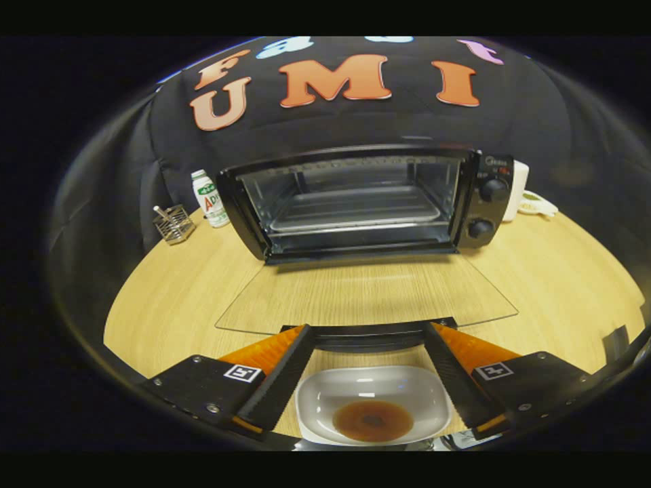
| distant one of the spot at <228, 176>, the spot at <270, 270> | the spot at <270, 270> |
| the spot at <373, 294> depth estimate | 26 cm |
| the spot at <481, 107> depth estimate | 50 cm |
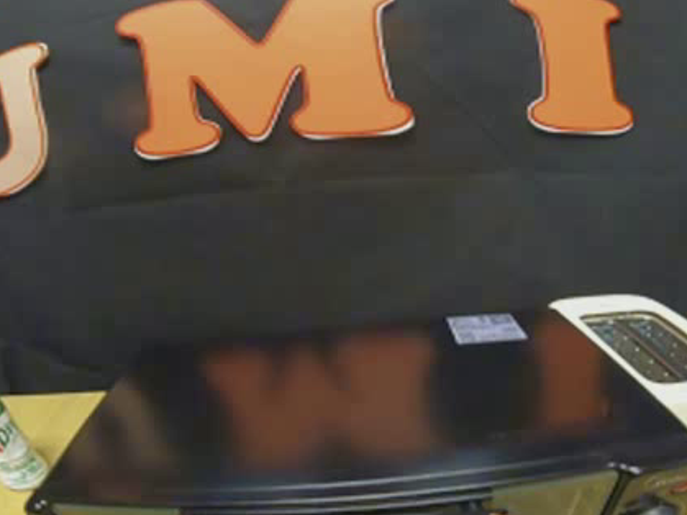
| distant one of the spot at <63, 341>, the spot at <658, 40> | the spot at <63, 341> |
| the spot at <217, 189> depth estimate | 77 cm |
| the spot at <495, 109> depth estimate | 72 cm |
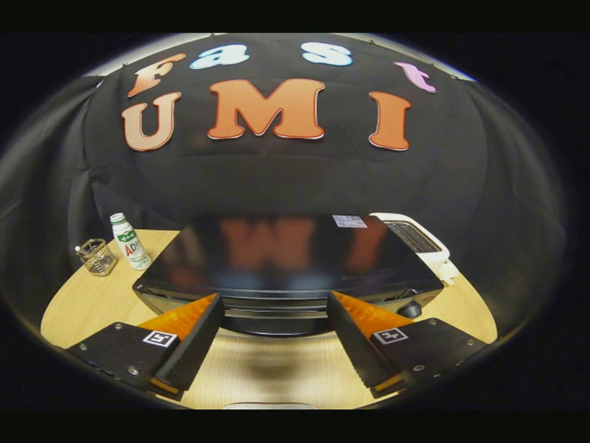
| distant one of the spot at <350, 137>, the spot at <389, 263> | the spot at <350, 137> |
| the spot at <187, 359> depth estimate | 6 cm |
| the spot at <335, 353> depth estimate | 27 cm |
